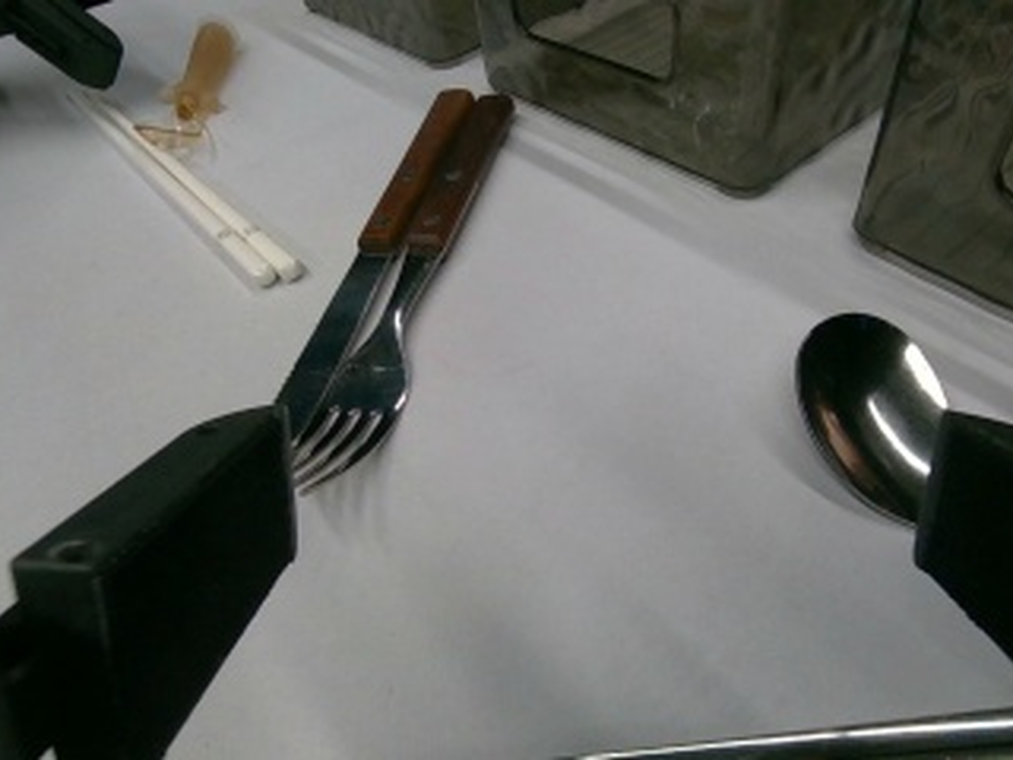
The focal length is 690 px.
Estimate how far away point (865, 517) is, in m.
0.15
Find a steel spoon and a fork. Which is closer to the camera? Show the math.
Steel spoon: pixel (865, 406), depth ~ 15.3 cm
Fork: pixel (368, 381), depth ~ 19.5 cm
Compare the depths: 15.3 < 19.5
Closer: steel spoon
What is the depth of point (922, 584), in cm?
14.0
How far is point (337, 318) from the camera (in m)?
0.21
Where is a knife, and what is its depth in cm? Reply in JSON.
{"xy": [381, 239], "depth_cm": 22.9}
